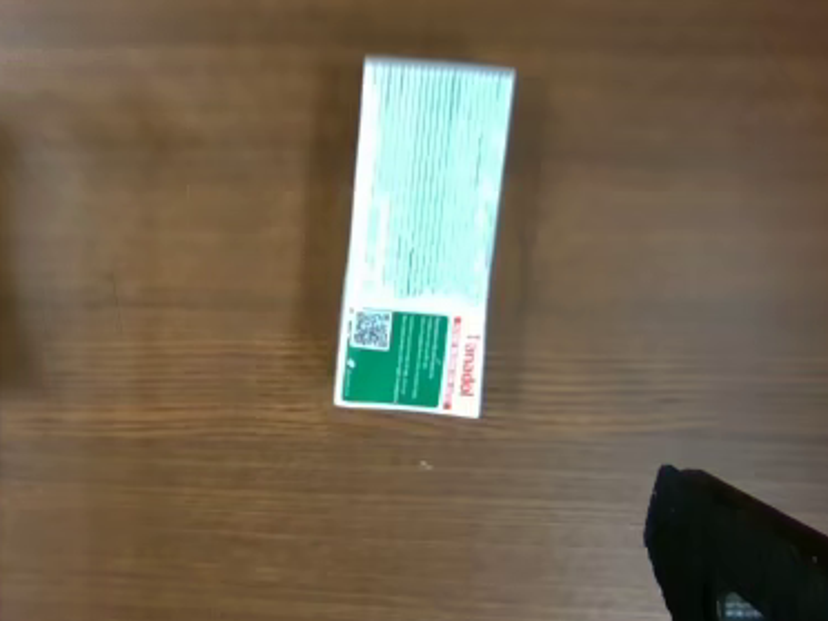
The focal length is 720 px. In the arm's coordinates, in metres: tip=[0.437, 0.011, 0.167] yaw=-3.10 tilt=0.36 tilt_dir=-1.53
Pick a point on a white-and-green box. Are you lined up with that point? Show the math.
White-and-green box: pixel (432, 134)
Going straight down, the gripper lands at: (322, 293)
Gap right in the image ≈ 0.036 m
Gap up in the image ≈ 0.059 m
Image right, in the arm's axes = (cos(yaw), sin(yaw)) = (cos(-3.10), sin(-3.10)) = (-0.999, -0.042)
Image up, in the arm's axes = (-sin(yaw), cos(yaw)) = (0.042, -0.999)
Move = gap right × image right + gap up × image up = 0.036 × (-0.999, -0.042) + 0.059 × (0.042, -0.999) = (-0.033, -0.060) m
Target = tip + move = (0.437, 0.011) + (-0.033, -0.060) = (0.404, -0.049) m
Distance to move = √((-0.033)² + (-0.060)²) = 0.068 m
Lined up (within 0.02 m)? 0.068 ≥ 0.02, so no
